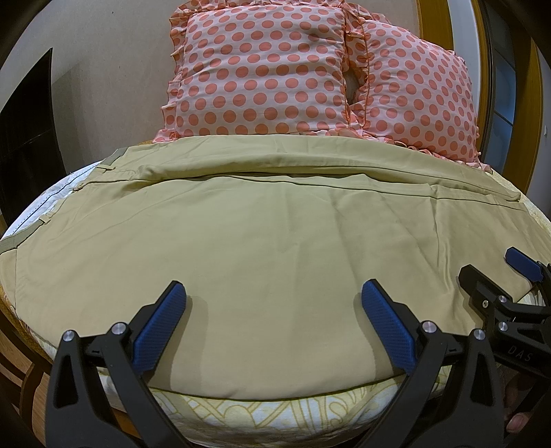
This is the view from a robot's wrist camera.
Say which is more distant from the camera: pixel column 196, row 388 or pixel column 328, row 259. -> pixel column 328, row 259
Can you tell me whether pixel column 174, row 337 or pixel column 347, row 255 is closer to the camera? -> pixel column 174, row 337
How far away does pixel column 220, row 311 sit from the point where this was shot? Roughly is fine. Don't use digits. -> eleven centimetres
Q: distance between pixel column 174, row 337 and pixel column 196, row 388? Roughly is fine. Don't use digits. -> three centimetres
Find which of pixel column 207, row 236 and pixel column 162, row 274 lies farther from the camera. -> pixel column 207, row 236
